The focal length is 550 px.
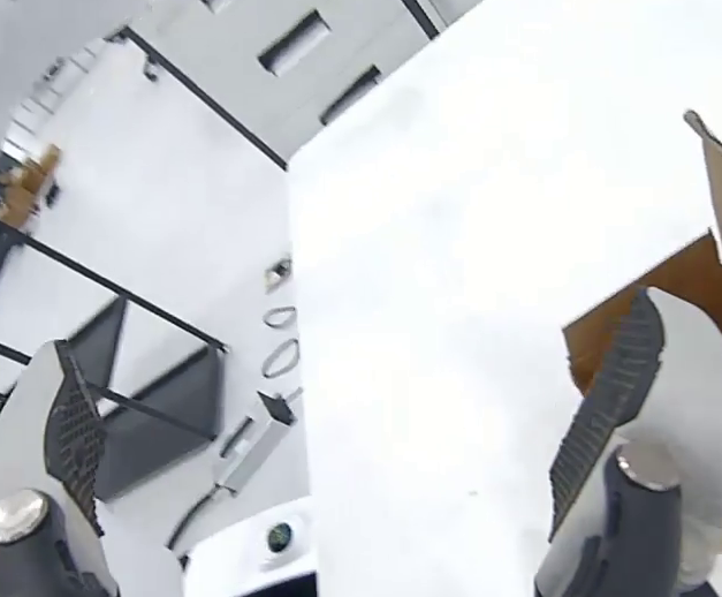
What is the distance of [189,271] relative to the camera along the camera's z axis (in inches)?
92.78

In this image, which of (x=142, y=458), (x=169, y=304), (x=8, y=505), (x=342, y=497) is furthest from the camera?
(x=169, y=304)

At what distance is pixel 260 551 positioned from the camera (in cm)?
91.0

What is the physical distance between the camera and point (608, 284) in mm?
356

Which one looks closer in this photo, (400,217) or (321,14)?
(400,217)

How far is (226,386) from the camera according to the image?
181.3cm

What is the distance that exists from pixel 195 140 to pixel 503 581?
9.918ft

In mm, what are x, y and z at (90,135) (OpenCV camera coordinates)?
(-2046, -1213, 4204)

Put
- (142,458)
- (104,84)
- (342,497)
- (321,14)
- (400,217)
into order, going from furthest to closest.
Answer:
(104,84)
(142,458)
(321,14)
(400,217)
(342,497)

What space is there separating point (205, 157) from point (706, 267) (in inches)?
111.02

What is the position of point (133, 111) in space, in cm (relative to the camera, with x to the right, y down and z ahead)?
(-158.2, -127.7, 385.7)

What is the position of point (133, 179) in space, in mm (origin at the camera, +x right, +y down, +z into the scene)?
(-1365, -697, 3329)

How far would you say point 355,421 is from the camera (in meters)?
0.441

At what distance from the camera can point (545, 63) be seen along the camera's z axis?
1.651 ft

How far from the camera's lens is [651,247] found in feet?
1.144

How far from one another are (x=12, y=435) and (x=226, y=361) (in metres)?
1.842

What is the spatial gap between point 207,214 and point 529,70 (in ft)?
7.066

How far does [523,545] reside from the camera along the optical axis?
0.312m

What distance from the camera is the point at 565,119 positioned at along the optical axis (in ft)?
1.487

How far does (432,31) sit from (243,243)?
1.439 metres

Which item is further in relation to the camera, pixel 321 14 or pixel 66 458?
pixel 321 14

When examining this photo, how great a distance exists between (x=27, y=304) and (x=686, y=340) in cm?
392.1

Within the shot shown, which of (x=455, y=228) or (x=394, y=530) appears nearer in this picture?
(x=394, y=530)
